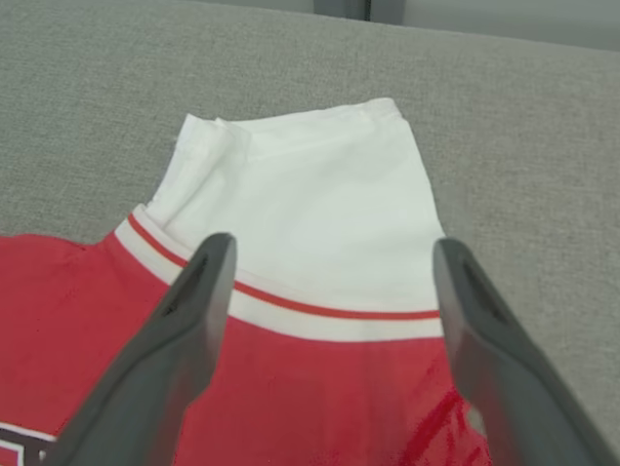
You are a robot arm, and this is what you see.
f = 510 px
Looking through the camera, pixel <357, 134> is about 241 millimeters away.
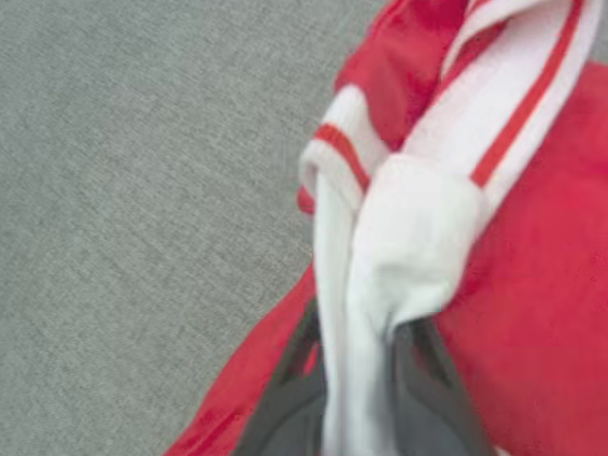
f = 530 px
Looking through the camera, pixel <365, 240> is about 86 millimeters away.
